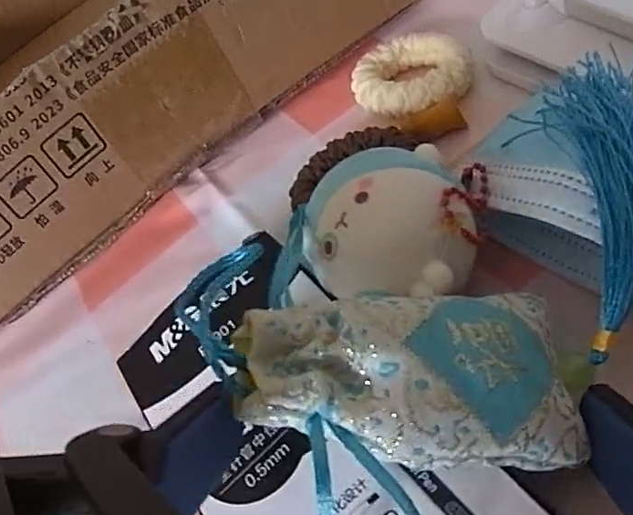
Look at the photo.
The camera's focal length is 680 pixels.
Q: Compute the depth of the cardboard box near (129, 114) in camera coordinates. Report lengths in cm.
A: approx. 24.7cm
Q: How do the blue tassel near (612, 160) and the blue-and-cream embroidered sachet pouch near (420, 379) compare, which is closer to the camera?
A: the blue-and-cream embroidered sachet pouch
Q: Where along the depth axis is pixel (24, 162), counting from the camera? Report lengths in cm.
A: approx. 23.5cm
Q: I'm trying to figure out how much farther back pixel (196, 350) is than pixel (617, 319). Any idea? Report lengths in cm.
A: approx. 4.8cm
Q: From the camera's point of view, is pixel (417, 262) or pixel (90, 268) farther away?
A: pixel (90, 268)
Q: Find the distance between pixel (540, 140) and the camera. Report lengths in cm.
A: approx. 17.4cm
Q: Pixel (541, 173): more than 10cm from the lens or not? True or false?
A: true
